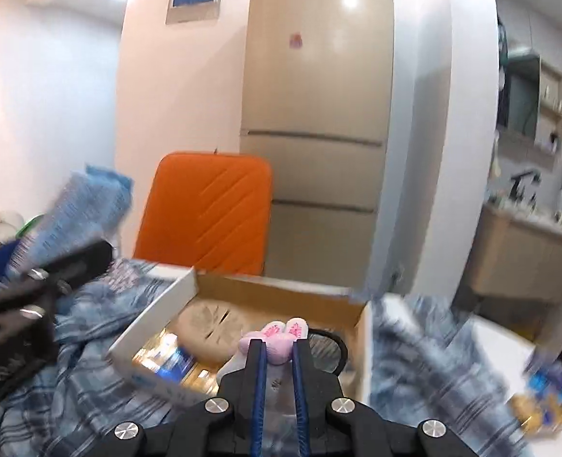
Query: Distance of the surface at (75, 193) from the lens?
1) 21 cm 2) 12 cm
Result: 2
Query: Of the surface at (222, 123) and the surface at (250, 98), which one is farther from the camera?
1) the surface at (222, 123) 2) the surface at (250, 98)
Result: 1
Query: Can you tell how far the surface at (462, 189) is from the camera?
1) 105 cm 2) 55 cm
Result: 1
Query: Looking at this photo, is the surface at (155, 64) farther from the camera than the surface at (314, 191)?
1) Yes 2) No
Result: 1
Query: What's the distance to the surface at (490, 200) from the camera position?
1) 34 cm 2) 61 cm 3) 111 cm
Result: 3
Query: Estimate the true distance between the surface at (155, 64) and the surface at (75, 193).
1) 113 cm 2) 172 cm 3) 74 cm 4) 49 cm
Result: 2
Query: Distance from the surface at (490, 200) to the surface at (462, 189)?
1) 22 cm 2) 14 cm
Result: 1
